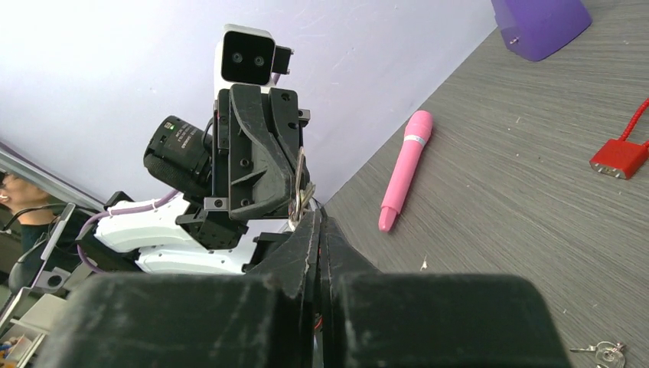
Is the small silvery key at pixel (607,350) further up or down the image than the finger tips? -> Down.
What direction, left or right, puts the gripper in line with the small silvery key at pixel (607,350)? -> Right.
